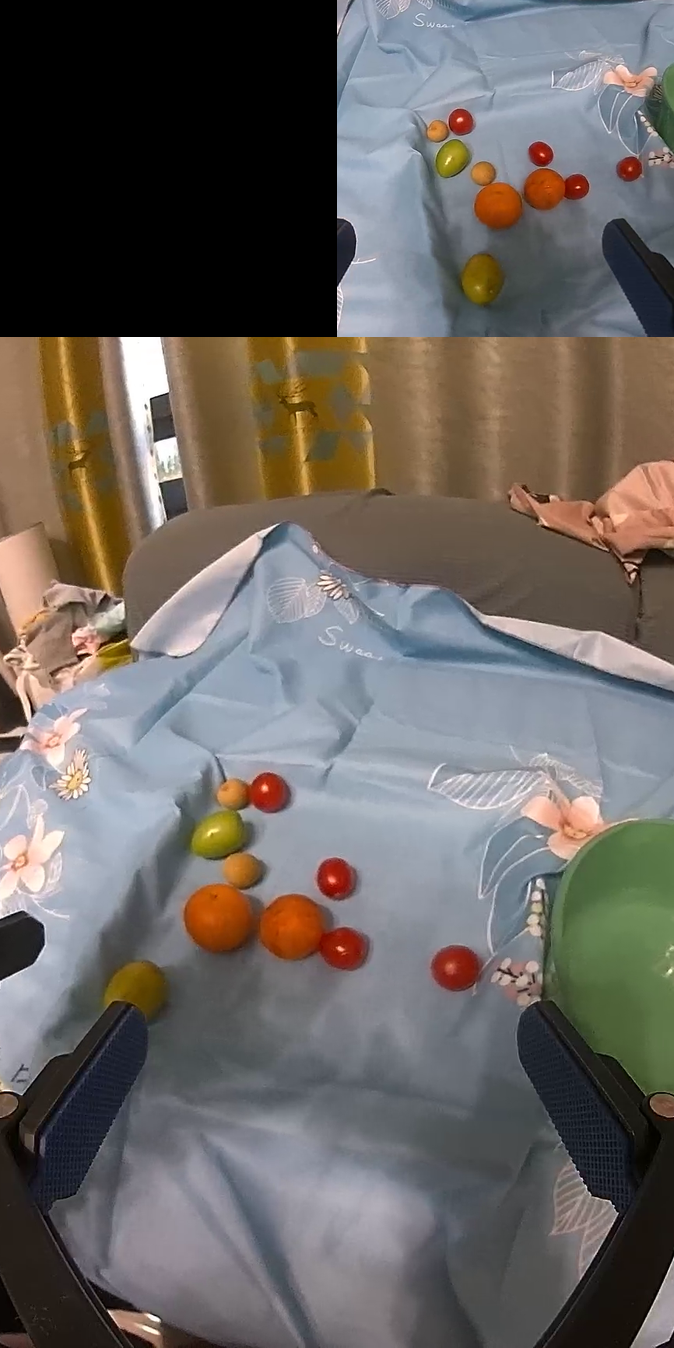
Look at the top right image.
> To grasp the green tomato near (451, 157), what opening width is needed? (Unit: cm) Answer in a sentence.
The width across the green tomato near (451, 157) works out to 4.5 centimeters.
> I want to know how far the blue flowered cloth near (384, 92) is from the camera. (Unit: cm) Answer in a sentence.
Seen from the camera, the blue flowered cloth near (384, 92) lies at a depth of 44.3 centimeters.
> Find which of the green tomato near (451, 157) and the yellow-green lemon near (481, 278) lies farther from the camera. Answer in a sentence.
When the green tomato near (451, 157) and the yellow-green lemon near (481, 278) are compared by camera distance, the farther is the green tomato.
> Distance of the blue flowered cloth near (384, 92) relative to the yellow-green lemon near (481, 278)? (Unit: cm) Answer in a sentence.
A straight line from the yellow-green lemon near (481, 278) to the blue flowered cloth near (384, 92) would be 32.4 centimeters long.
